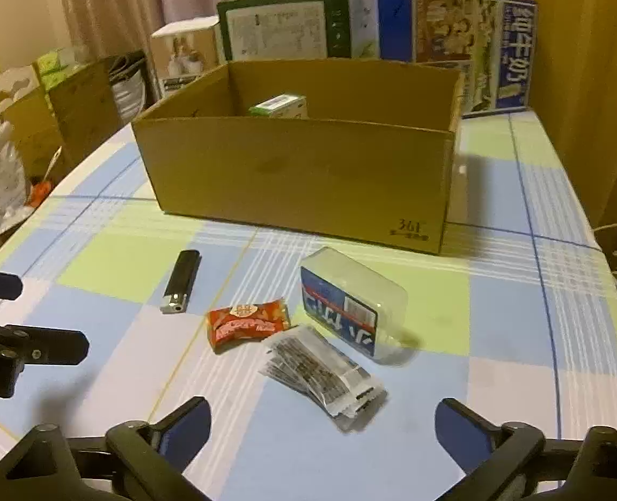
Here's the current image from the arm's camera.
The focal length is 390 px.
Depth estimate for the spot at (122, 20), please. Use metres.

1.57 meters

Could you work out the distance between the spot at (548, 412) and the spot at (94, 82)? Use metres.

1.64 meters

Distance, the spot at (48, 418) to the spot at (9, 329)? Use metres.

0.18 meters

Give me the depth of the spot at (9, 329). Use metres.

0.15 meters

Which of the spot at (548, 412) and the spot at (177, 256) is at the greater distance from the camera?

the spot at (177, 256)

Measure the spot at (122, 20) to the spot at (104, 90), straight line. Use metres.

0.53 meters

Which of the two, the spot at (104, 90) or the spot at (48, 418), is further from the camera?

the spot at (104, 90)

